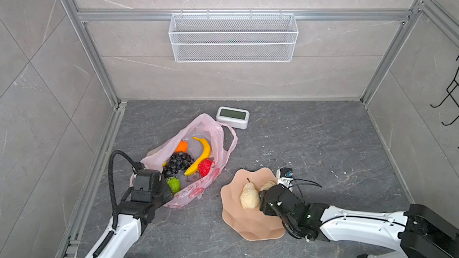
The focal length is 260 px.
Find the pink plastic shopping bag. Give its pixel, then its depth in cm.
(220, 140), 94.8 cm
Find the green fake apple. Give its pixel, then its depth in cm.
(174, 183), 89.4 cm
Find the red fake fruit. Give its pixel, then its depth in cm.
(203, 166), 93.3 cm
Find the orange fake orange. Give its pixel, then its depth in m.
(182, 147), 1.006 m
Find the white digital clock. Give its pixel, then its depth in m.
(237, 118), 1.106 m
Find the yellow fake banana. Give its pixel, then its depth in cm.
(203, 156), 100.0 cm
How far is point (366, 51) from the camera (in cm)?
107.9
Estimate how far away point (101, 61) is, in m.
1.089
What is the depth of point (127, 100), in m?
1.244
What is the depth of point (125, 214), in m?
0.588
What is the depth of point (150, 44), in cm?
104.1
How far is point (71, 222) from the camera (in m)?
0.920
